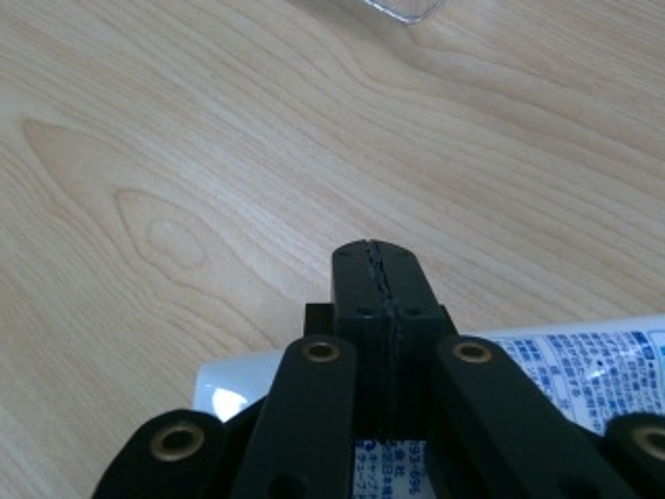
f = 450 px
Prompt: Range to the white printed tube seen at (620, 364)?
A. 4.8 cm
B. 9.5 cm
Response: B.

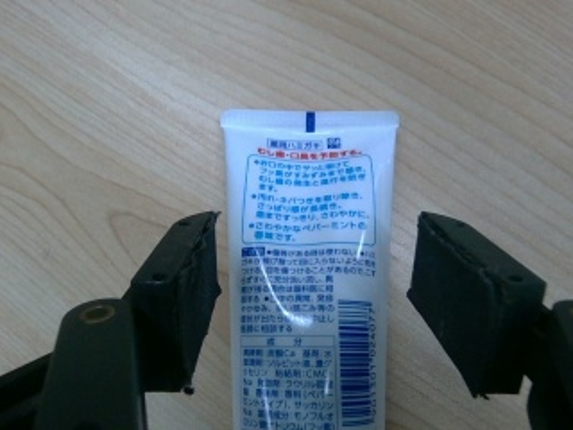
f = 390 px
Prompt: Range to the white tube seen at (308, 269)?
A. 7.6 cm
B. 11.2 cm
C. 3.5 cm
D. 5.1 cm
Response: B.

